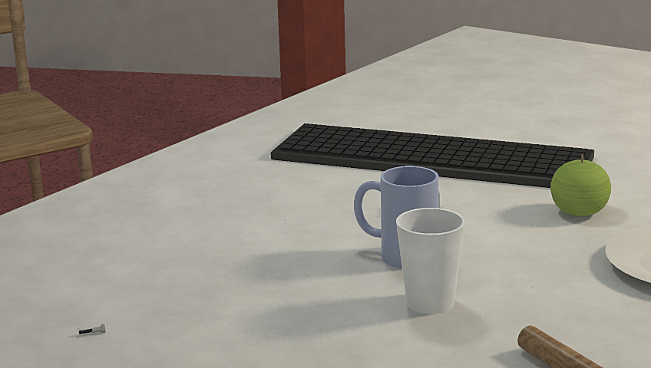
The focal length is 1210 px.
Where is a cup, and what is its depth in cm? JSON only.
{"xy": [430, 257], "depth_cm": 124.0}
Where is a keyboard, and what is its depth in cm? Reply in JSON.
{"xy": [428, 154], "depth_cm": 167.9}
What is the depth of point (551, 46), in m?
2.259
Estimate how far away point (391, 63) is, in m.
2.182
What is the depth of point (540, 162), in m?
1.637
